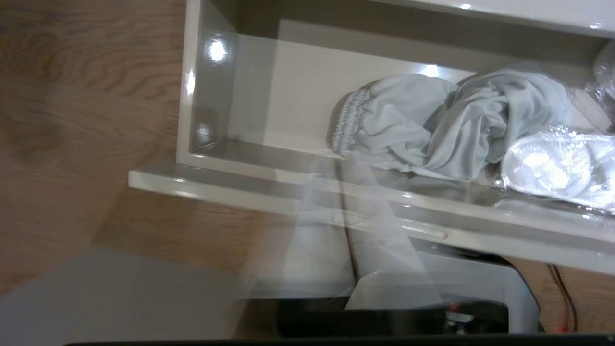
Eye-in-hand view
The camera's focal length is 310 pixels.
### What's the distance to the grey garment @ x=432, y=125 from the camera position?
a. 682 mm b. 306 mm c. 457 mm d. 205 mm
c. 457 mm

### Check: the spot at x=138, y=123 nearer than 2000 mm to camera?
a. Yes b. No
a. Yes

### How far does the camera sit from the spot at x=579, y=162?
a. 207 mm b. 96 mm c. 449 mm
c. 449 mm

### Please compare the spot at x=554, y=283 and the spot at x=505, y=218 and say which is nearer to the camera.
a. the spot at x=554, y=283 b. the spot at x=505, y=218
b. the spot at x=505, y=218

### Which is nearest the camera out of the spot at x=110, y=16 and the spot at x=360, y=21?
a. the spot at x=110, y=16 b. the spot at x=360, y=21
b. the spot at x=360, y=21

### i need the depth for the spot at x=40, y=115
a. 672 mm b. 966 mm c. 467 mm
b. 966 mm

### Please give distance of the spot at x=579, y=162 from the grey garment @ x=432, y=125.
a. 219 mm b. 328 mm c. 146 mm d. 98 mm
a. 219 mm

